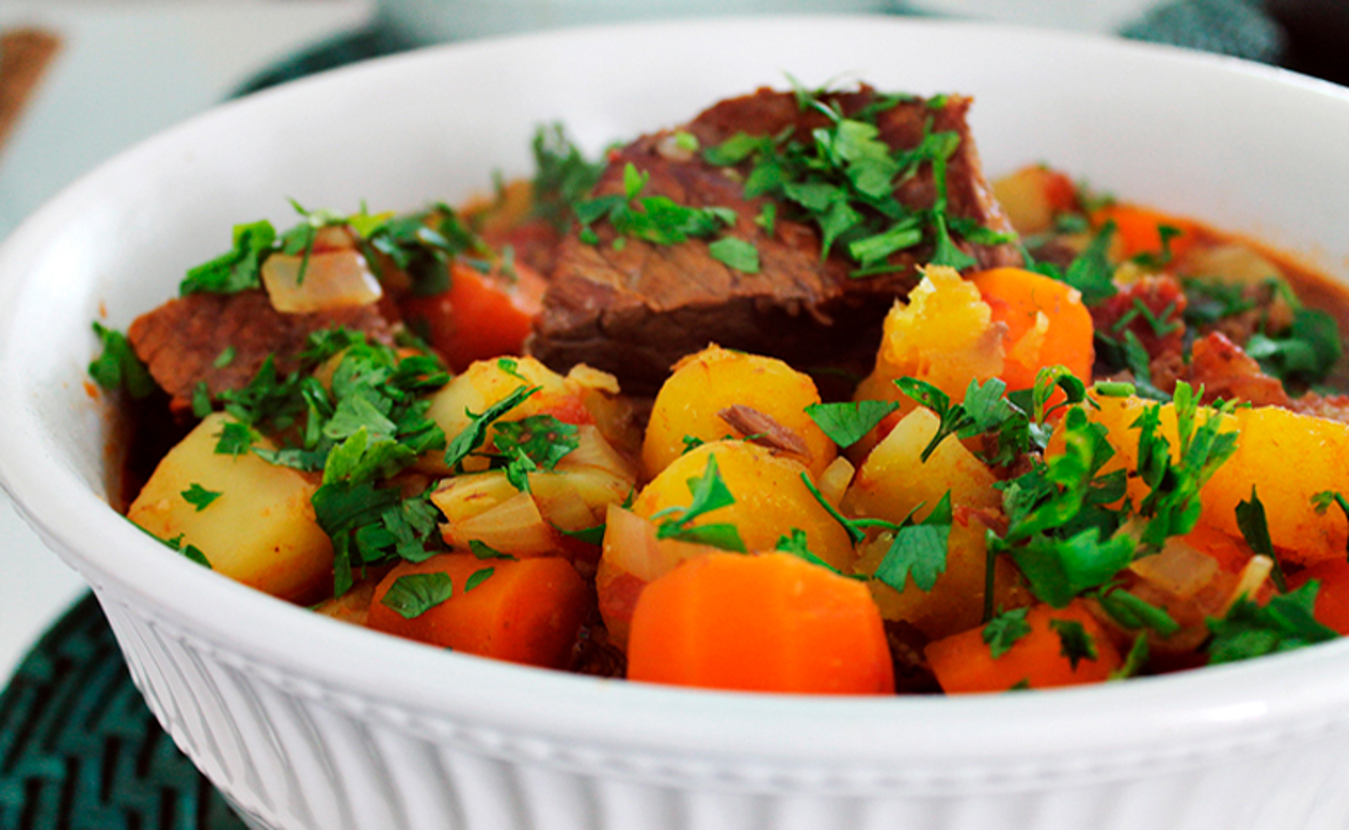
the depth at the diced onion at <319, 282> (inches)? About 9.8 in
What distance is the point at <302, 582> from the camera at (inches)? About 8.4 in
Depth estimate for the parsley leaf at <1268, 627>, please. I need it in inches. About 6.9 in
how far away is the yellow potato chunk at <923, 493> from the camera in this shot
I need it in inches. About 7.9 in
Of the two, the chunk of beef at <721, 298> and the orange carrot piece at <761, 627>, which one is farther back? The chunk of beef
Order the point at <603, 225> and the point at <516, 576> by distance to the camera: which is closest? The point at <516, 576>
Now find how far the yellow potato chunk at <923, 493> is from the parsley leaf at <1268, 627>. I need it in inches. About 1.7 in
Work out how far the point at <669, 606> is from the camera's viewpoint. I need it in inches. About 7.0 in
